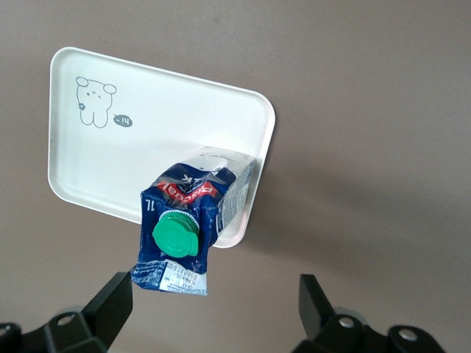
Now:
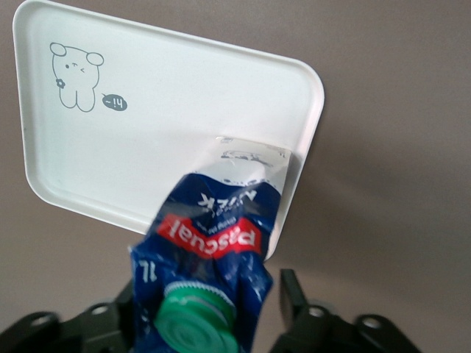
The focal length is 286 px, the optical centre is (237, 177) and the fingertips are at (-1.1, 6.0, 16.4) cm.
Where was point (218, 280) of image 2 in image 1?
[189, 210]
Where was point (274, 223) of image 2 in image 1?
[227, 189]
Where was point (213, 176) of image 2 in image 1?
[193, 165]
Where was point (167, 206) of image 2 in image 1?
[161, 177]
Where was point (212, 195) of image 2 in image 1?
[191, 176]
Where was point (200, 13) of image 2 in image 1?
[188, 59]
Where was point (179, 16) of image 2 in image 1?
[172, 60]
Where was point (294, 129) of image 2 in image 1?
[255, 141]
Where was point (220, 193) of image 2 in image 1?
[196, 175]
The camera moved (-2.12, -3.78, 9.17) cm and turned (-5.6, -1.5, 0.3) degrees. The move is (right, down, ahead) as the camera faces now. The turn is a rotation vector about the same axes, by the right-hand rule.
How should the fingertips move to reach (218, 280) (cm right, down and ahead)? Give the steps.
Match in image 1: (189, 210)
Lens distortion: small
Without the rotation = (189, 210) rotated by (5.6, 1.5, -0.3) degrees = (197, 182)
Parallax in y = 182 - 280 = -98 px
Pixels from centre = 182 - 177 = 5 px
Depth = (focal length * move down - pixels from centre * move ahead) / parallax = (286 * (-3.78) - 5 * 9.17) / (-98) = (-1081.08 - 45.85) / (-98) = -1126.93 / (-98) = 11.5 cm
Right of the camera = (x - centre x) * depth / focal length = (218 - 237) * 11.5 / 286 = -0.8 cm
Down from the camera = (y - centre y) * depth / focal length = (280 - 177) * 11.5 / 286 = 4.1 cm
Offset = (right, down, depth) - fingertips = (-0.8, 4.1, 11.5) - (-1.1, 6.0, 16.4) = (0.3, -1.9, -4.9) cm
Is that point where the fingertips would close? no
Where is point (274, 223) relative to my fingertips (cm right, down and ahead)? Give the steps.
Match in image 1: (227, 189)
Lens distortion: small
Without the rotation = (227, 189) rotated by (5.6, 1.5, -0.3) degrees = (234, 161)
Parallax in y = 161 - 223 = -62 px
Pixels from centre = 161 - 177 = -16 px
Depth = (focal length * move down - pixels from centre * move ahead) / parallax = (286 * (-3.78) - (-16) * 9.17) / (-62) = (-1081.08 - (-146.72)) / (-62) = -934.36 / (-62) = 15.1 cm
Right of the camera = (x - centre x) * depth / focal length = (274 - 237) * 15.1 / 286 = 2.0 cm
Down from the camera = (y - centre y) * depth / focal length = (223 - 177) * 15.1 / 286 = 2.4 cm
Offset = (right, down, depth) - fingertips = (2.0, 2.4, 15.1) - (-1.1, 6.0, 16.4) = (3.1, -3.6, -1.3) cm
Is that point where the fingertips would close? no
